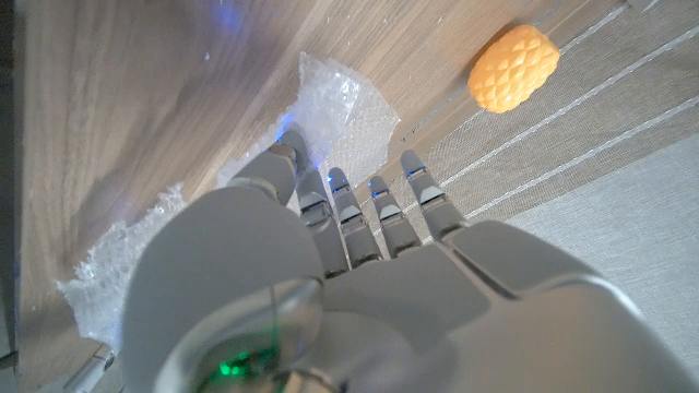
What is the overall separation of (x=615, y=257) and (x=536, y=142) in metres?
0.29

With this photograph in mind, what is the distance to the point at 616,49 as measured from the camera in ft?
1.67

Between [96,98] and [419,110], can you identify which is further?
[419,110]

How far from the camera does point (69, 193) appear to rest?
0.563ft

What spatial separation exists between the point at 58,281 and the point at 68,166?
18.9 cm

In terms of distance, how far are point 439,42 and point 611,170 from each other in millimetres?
572

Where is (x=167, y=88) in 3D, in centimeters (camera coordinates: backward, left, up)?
(-14.6, 10.6, 6.3)

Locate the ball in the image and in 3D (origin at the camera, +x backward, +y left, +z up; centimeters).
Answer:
[513, 67], at (-30.7, -21.5, 15.8)

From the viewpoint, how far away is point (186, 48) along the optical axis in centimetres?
13.2

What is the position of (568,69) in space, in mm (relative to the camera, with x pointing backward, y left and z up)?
(-551, -510, 279)

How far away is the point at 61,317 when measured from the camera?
0.34 metres

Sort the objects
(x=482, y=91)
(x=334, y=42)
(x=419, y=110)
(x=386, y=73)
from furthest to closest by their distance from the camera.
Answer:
(x=419, y=110) > (x=482, y=91) > (x=386, y=73) > (x=334, y=42)

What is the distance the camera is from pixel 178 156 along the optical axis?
197 millimetres

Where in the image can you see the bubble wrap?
[341,104]

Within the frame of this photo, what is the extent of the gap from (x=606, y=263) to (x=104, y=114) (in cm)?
87.7

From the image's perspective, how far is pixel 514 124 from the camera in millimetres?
616

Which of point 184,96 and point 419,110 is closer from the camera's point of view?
point 184,96

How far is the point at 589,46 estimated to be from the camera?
52.9cm

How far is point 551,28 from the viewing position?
0.41 meters
